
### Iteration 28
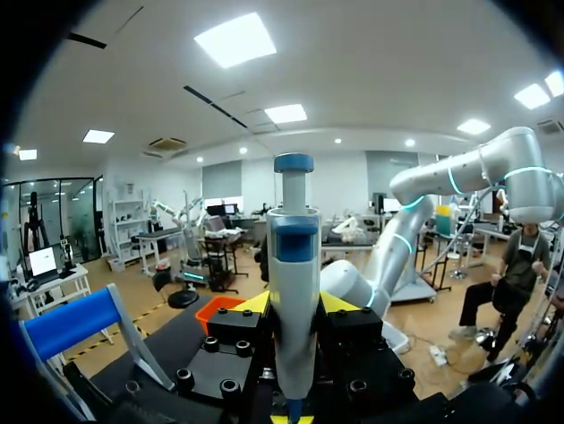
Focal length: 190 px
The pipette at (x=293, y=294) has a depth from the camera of 0.1 m.
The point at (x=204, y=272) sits 2.4 m from the camera.
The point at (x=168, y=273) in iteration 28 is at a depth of 1.6 m.
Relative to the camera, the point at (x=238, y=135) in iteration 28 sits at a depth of 3.7 m.

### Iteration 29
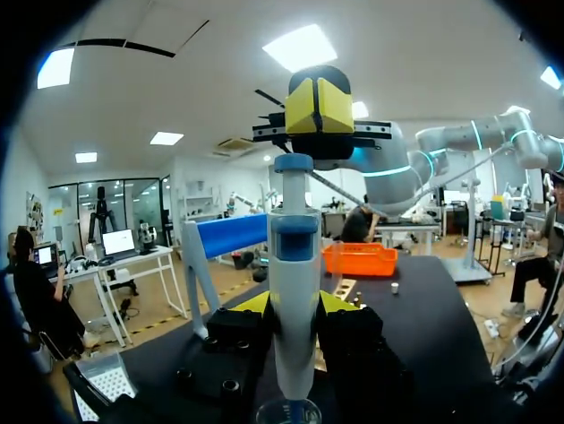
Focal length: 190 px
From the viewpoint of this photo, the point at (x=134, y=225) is 4.3 m away.
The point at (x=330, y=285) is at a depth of 0.6 m.
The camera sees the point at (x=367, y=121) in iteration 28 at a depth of 3.0 m.

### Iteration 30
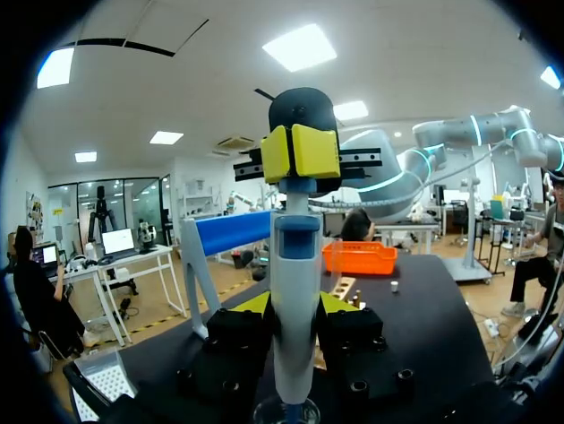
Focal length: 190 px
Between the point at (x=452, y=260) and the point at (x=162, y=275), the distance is 3.8 m.

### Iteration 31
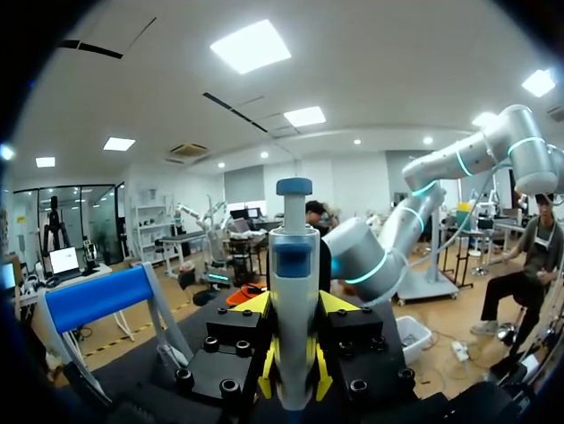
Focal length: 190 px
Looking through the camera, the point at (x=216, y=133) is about 3.2 m away.
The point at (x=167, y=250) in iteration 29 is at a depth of 1.6 m.
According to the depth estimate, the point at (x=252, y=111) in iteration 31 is 2.6 m from the camera.
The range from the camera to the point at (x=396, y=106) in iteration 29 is 2.5 m.
